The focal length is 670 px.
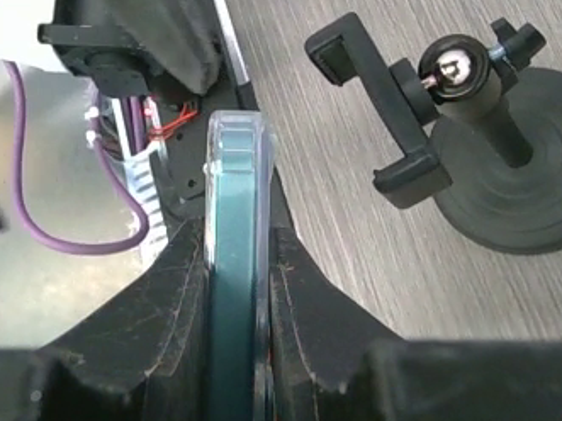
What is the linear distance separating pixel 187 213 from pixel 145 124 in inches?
3.91

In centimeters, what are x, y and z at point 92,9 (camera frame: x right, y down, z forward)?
(-11.4, -12.1, 38.8)

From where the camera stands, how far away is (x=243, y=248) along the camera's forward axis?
4.32 inches

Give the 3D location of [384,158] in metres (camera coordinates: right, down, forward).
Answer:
(0.068, -0.035, 0.442)

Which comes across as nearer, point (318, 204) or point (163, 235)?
point (318, 204)

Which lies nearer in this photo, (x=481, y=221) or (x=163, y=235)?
(x=481, y=221)

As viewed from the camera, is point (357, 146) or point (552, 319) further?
point (357, 146)

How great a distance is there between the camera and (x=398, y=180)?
235mm

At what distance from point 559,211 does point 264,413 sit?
310 millimetres

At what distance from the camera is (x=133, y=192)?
53.2 cm

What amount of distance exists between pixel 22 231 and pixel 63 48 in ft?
0.819

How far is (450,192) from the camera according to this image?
40.4 cm

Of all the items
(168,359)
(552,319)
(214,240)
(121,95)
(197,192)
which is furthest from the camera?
(197,192)

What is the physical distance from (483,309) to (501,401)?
1.271 feet

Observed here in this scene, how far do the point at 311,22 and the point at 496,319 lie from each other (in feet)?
0.788

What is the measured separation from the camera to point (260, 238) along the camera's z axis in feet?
0.365

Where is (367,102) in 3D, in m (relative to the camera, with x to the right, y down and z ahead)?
(0.059, -0.074, 0.453)

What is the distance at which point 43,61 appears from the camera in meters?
0.404

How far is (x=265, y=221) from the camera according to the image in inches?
4.43

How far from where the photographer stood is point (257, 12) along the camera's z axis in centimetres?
50.4

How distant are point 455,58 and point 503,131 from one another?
0.086 m

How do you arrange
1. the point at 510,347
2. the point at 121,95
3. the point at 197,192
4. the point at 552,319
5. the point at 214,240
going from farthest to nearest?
the point at 197,192
the point at 121,95
the point at 552,319
the point at 214,240
the point at 510,347

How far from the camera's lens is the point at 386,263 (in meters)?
0.433
